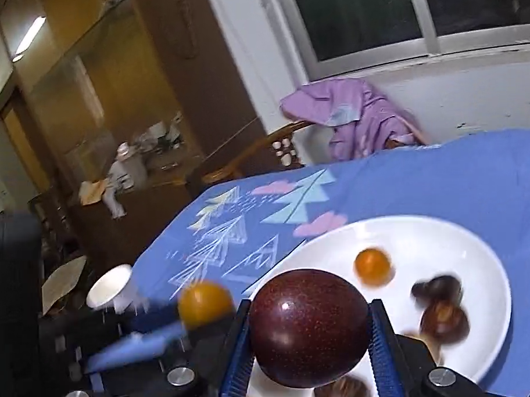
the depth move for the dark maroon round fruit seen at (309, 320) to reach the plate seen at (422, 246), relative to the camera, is farther
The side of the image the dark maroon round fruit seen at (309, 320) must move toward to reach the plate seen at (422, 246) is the right.
